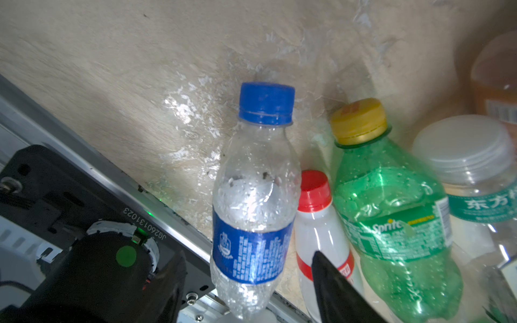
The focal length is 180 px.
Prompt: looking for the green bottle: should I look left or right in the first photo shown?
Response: Right

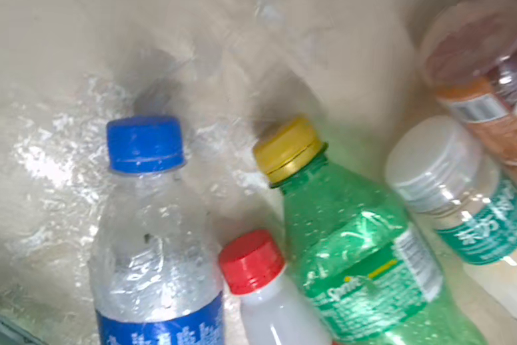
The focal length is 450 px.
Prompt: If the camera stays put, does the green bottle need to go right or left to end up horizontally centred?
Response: Left

